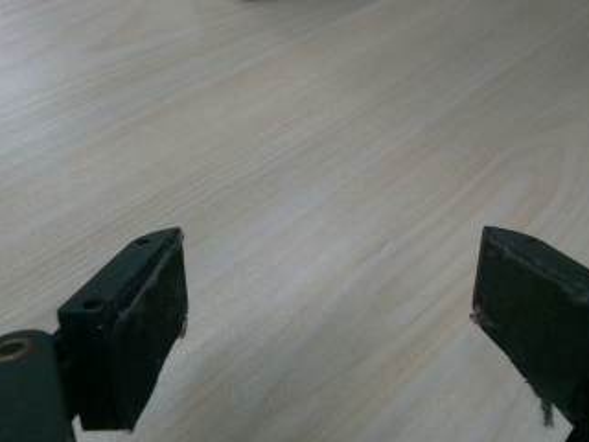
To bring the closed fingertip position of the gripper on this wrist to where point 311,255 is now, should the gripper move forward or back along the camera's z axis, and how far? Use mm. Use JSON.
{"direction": "forward", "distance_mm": 32}

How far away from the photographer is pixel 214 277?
13.7cm

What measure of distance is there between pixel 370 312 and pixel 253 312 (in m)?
0.04

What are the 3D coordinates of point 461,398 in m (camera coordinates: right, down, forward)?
(0.052, 0.056, 0.123)

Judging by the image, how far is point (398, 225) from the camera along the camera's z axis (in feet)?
0.51

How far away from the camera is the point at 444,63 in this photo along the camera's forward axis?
0.21 meters

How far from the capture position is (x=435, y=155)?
17.8 centimetres

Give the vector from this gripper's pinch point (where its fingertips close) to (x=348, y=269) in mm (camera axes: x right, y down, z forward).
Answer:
(8, 10, 30)

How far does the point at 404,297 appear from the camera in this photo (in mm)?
140

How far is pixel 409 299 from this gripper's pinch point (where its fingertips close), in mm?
44

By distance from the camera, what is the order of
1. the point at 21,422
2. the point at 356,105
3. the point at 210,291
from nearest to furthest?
the point at 21,422 → the point at 210,291 → the point at 356,105

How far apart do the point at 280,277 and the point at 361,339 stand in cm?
3.4

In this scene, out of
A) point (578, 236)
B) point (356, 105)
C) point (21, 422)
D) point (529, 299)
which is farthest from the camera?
point (356, 105)

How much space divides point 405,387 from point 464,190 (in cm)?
8.8

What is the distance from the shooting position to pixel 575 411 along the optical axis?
0.221 feet

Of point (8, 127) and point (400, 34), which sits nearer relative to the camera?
point (8, 127)

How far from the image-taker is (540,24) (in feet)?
0.81

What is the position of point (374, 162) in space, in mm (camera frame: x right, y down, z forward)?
(35, -25, 172)

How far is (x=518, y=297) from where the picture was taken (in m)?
0.08

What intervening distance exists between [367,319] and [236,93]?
0.389ft

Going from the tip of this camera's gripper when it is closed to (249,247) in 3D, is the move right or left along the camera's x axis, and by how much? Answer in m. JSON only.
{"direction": "left", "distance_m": 0.027}

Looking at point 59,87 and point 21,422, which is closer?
point 21,422

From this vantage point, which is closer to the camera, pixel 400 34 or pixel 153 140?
pixel 153 140

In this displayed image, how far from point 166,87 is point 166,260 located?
126 mm

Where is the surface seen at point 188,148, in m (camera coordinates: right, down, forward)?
(-0.044, -0.030, 0.167)

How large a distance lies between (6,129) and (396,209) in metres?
0.16

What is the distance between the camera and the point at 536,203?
16.9 centimetres
